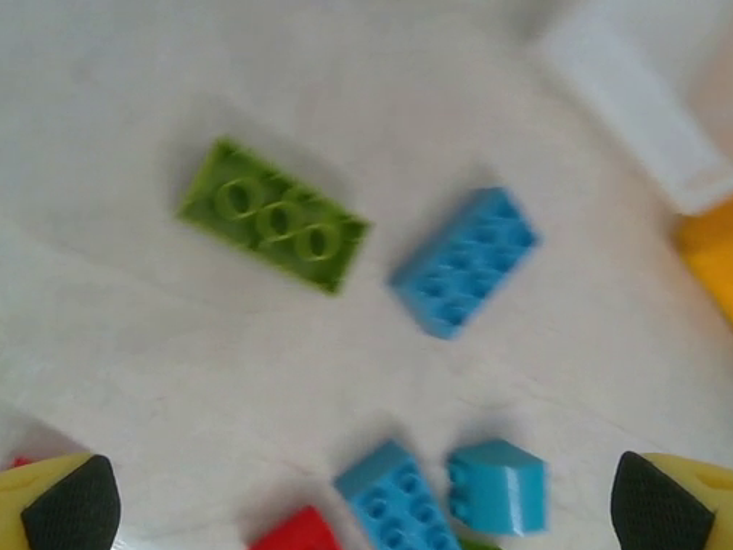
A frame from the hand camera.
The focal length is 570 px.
Operator: If someone said the camera shows the green brick at (x=241, y=198) on the gripper's left, would you agree or disagree?
Robot: agree
Operator: To push the green brick at (x=241, y=198) away from the blue brick at (x=386, y=491), which side of the green brick at (x=241, y=198) does my hand go on, left or right, from the camera's view?
Robot: right
